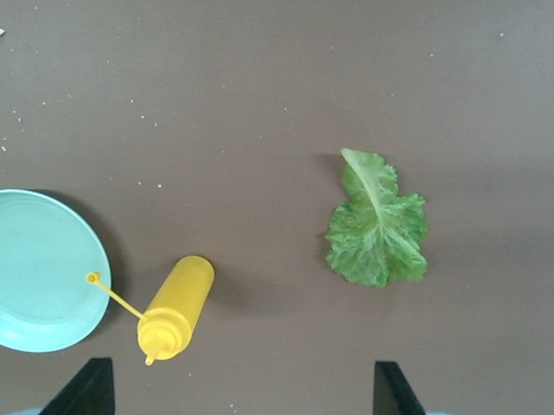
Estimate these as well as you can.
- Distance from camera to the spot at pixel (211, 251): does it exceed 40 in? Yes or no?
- No
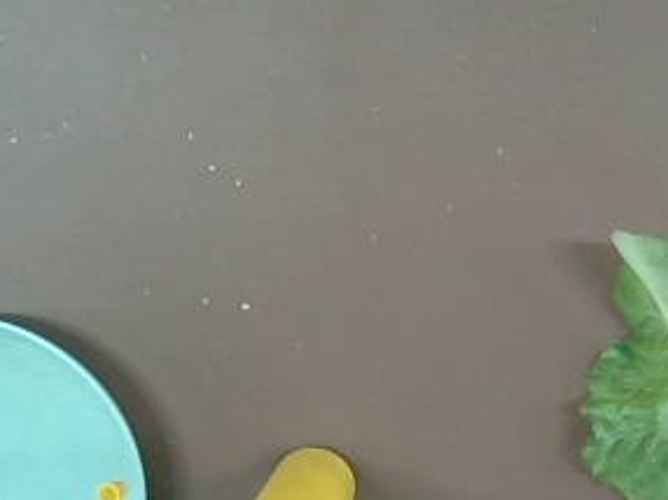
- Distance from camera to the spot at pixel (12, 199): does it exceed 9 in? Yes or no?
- Yes
